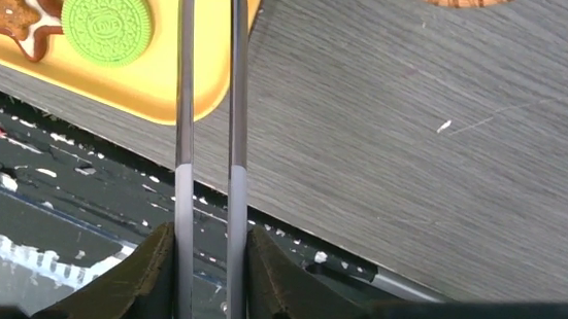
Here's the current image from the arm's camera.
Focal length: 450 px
Operator: Scanning the photo from its right edge to its left, does the centre come after or before the brown iced star cookie at column 22, row 14?
Robot: Before
Operator: In which direction, left or right, would the green disc cookie at column 106, row 12 travel across the frame if it were taken away from the middle?
Robot: Left
Operator: Suppose the image is mirrored so that its left and right trade places. Is the brown iced star cookie at column 22, row 14 then on the left or right side?
Robot: Right
